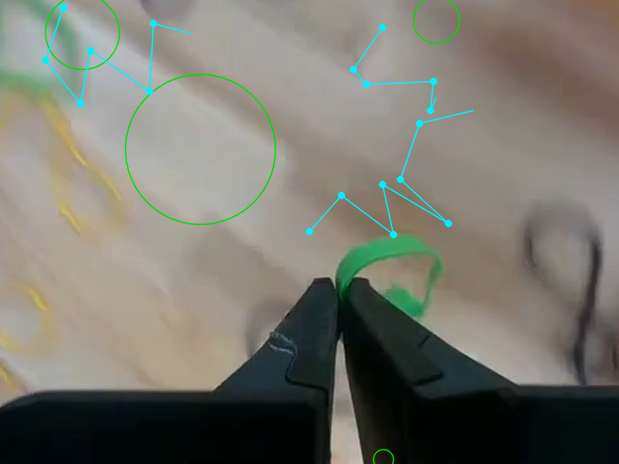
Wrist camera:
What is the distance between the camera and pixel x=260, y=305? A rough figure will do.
0.20 m
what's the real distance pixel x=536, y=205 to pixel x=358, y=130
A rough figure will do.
0.08 m
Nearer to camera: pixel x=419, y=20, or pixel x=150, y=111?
pixel x=419, y=20
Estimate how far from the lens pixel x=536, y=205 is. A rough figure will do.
0.17 m
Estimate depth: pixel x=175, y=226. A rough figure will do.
0.20 m
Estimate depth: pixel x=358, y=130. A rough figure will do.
0.18 m
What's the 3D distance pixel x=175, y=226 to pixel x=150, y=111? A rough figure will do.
0.05 m
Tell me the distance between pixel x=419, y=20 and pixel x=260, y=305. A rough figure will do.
0.14 m
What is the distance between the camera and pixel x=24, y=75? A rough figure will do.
0.21 m
